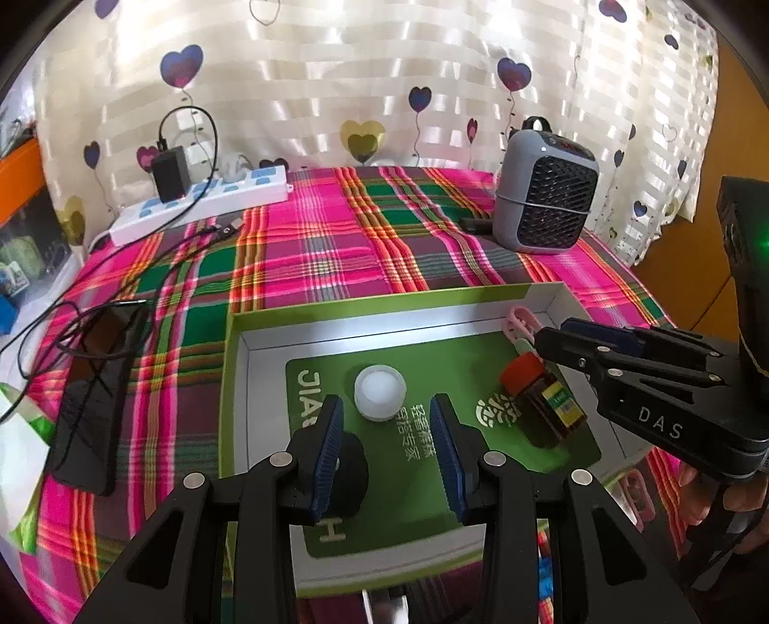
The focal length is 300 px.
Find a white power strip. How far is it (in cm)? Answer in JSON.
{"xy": [202, 207], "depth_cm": 28.5}
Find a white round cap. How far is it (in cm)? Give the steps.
Pixel: (380, 391)
Edges: (380, 364), (380, 422)
Span in the image = 422 - 364 = 58 px
True span ≈ 3.1 cm
Depth = focal length · true span / span in the image = 300 · 3.1 / 58 = 16.0 cm
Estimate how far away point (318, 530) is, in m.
0.115
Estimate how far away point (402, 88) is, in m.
0.327
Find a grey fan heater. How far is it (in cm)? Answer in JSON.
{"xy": [543, 202], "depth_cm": 23.4}
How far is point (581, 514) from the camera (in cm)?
4.9
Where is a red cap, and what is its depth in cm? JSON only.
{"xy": [522, 374], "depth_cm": 15.4}
